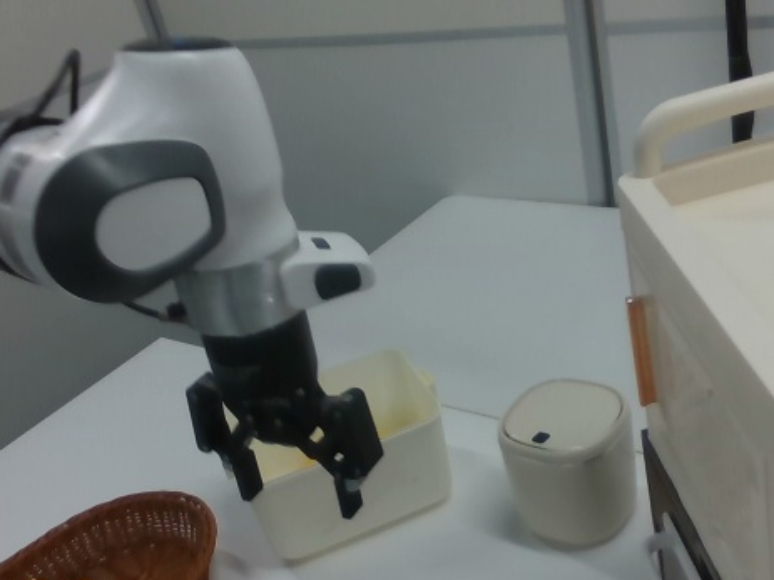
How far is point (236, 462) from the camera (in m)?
0.780
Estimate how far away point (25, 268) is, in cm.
58.3
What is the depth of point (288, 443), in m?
0.738
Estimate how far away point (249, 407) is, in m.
0.735
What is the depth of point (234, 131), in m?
0.604
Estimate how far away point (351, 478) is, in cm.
73.4
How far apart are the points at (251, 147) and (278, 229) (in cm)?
5.7
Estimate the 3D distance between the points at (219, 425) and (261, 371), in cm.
12.5
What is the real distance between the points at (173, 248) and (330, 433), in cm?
20.7
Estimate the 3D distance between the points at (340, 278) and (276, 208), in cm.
6.3
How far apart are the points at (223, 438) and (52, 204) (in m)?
0.278
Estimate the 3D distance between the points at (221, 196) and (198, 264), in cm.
5.1
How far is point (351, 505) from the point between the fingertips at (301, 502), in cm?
5.3
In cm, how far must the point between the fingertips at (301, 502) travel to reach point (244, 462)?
5.4
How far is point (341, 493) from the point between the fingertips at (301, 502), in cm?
5.5
